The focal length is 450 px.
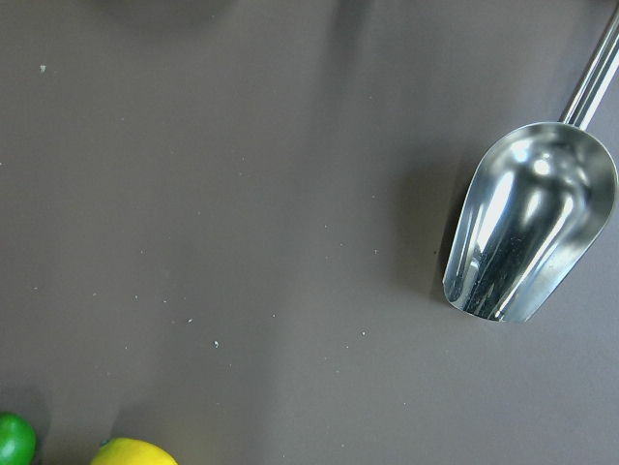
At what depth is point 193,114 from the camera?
1.143ft

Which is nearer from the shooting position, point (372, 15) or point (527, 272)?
point (527, 272)

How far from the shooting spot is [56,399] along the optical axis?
0.344 meters

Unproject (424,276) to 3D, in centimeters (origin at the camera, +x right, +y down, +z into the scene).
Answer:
(8.7, 3.5, 34.3)

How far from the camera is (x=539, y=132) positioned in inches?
11.93

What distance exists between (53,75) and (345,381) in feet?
1.082

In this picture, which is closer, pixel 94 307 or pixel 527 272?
pixel 527 272

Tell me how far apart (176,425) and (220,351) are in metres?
0.066

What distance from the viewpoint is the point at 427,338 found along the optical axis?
1.120 ft

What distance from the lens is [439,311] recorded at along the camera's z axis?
342 millimetres

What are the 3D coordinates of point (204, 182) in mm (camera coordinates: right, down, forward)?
(-82, -38, 347)

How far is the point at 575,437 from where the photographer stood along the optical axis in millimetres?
338

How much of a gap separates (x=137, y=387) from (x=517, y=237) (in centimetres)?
30.6

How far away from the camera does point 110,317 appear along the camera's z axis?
345 millimetres

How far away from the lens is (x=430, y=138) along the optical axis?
346mm

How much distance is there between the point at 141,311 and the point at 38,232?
10.2 centimetres

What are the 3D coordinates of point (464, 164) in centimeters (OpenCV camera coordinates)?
(11.9, -5.2, 34.5)

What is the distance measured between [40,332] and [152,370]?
0.092 meters

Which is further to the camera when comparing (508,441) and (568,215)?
(508,441)

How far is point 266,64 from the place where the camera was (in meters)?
0.349
